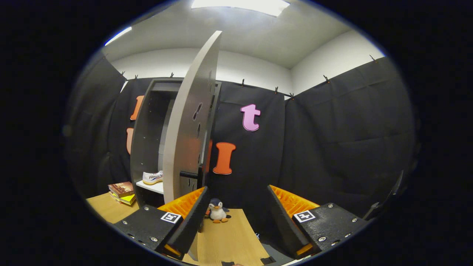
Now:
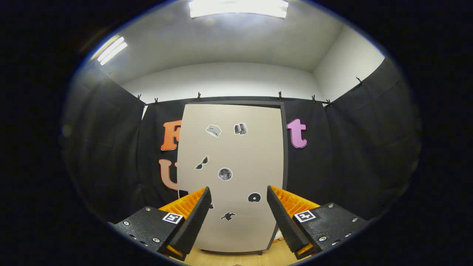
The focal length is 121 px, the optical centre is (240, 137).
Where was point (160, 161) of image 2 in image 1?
[128, 129]
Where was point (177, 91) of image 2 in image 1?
[154, 70]
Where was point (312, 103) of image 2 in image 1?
[274, 94]
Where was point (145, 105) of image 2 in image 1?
[126, 80]
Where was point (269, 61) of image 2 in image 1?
[249, 52]
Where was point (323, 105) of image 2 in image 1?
[286, 97]
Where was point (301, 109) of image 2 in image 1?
[260, 97]
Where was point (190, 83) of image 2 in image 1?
[168, 64]
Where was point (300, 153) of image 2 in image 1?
[249, 135]
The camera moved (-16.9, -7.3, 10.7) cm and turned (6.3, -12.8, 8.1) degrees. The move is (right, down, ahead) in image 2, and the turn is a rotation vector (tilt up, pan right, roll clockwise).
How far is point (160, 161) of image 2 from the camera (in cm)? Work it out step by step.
In image 1: (128, 129)
Lens distortion: too large to triangulate
Depth by eye ≈ 84.7 cm
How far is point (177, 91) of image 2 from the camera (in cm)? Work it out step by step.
In image 1: (154, 70)
Lens distortion: too large to triangulate
Depth by eye ≈ 129.1 cm
